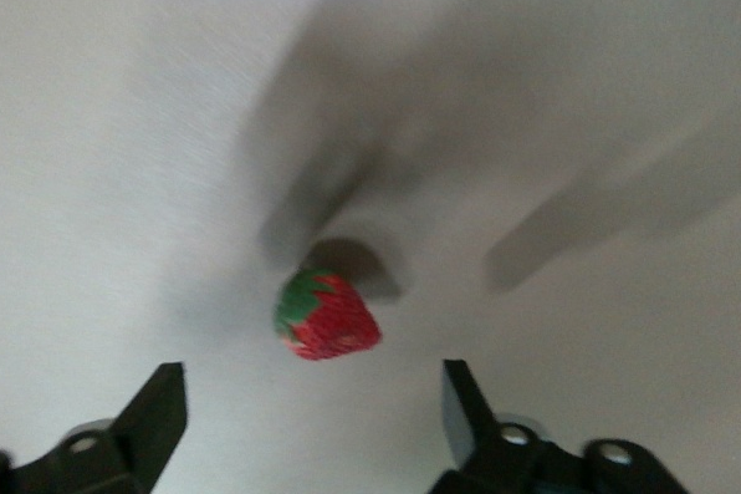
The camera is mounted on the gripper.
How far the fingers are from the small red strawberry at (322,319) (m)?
0.018

